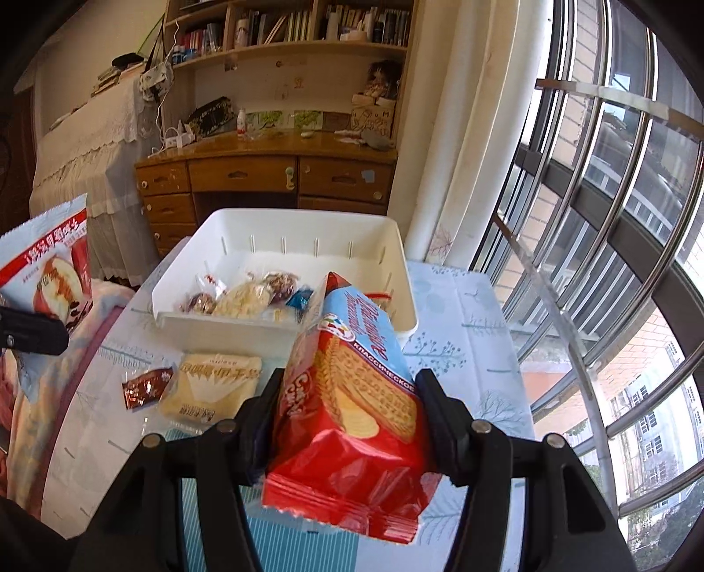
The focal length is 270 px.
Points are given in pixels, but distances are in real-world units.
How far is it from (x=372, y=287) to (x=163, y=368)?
1.093 ft

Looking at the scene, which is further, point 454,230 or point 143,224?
point 143,224

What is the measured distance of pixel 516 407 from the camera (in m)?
0.296

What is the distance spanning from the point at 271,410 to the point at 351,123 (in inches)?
51.67

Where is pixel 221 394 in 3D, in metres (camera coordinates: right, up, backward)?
(-0.129, -0.090, -0.231)

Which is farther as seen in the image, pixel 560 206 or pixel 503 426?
pixel 560 206

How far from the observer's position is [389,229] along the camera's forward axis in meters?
0.429

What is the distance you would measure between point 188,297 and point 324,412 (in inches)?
14.25

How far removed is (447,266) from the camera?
1.635ft

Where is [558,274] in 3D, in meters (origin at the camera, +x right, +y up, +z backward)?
(0.831, 0.117, -0.851)

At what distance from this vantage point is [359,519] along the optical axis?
0.065 meters

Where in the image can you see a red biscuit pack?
(352, 409)

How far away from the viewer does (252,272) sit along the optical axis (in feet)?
1.414

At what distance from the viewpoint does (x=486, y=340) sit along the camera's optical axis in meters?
0.376

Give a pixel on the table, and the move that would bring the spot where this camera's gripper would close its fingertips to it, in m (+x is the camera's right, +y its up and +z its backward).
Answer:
[462, 308], offset (0.180, 0.027, -0.290)

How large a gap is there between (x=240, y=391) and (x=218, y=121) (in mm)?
1437

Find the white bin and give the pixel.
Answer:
(396, 264)

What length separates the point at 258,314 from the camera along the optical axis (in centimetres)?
33.3

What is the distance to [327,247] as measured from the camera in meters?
0.465

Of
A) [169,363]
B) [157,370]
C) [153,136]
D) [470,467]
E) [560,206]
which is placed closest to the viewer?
[470,467]
